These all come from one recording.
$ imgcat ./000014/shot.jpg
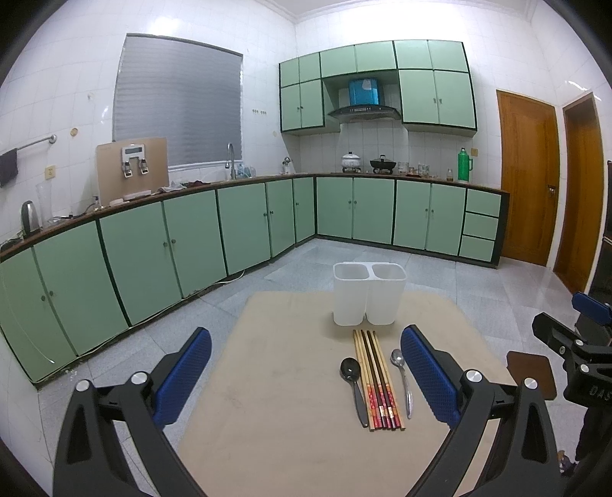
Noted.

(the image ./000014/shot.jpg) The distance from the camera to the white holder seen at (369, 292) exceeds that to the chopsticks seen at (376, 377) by 0.10 m.
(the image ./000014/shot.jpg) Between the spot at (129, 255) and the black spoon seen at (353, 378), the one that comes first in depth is the black spoon seen at (353, 378).
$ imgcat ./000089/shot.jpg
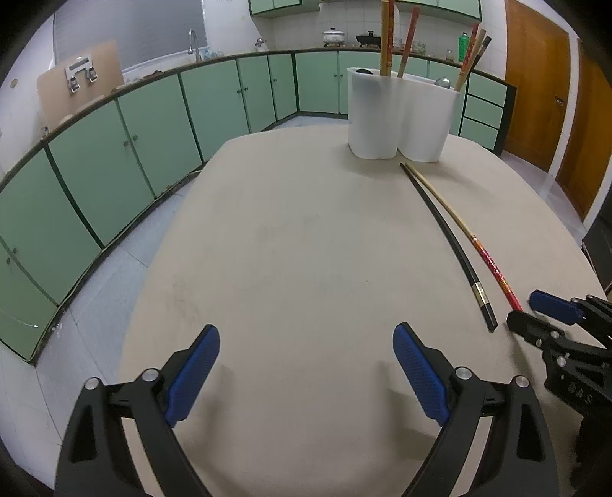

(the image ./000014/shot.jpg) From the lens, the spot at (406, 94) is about 1.75 m away.
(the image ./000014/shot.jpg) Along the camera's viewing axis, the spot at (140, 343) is 1.07 m out.
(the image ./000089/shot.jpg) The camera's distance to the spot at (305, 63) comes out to 1.70 m.
